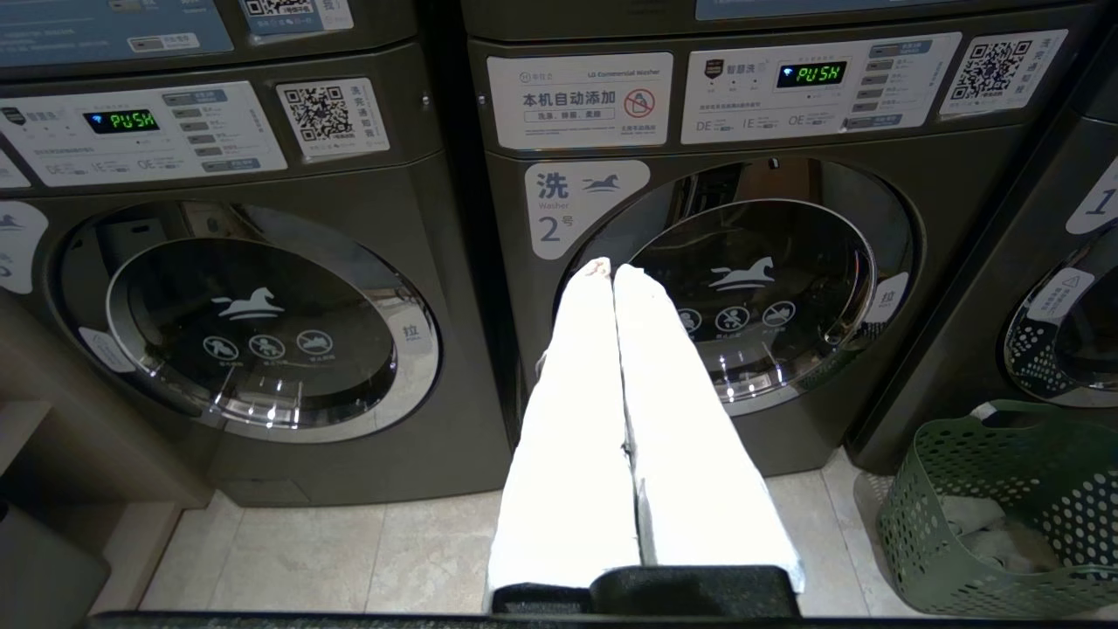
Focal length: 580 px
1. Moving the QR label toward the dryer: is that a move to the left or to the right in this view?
Right.
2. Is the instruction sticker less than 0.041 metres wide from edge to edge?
Nope.
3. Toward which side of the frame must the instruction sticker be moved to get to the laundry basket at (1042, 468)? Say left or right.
Right.
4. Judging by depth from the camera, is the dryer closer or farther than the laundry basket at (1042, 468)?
Closer.
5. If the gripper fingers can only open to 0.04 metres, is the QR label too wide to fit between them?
Yep.
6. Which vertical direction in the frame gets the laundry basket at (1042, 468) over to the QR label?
Up.
